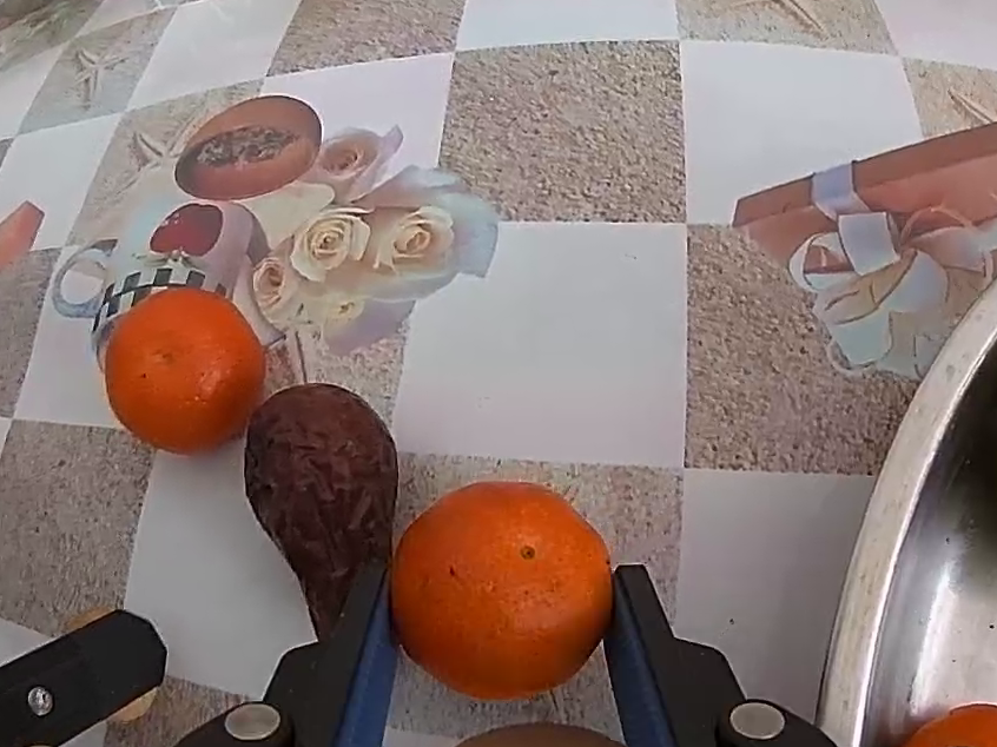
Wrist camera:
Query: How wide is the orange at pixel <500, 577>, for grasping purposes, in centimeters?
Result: 3.5 centimetres
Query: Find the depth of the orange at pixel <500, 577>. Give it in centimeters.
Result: 10.5 centimetres
